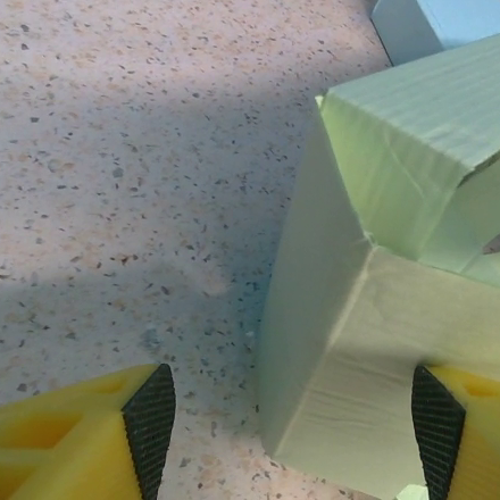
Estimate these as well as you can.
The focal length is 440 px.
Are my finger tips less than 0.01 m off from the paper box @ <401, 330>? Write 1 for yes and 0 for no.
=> 0
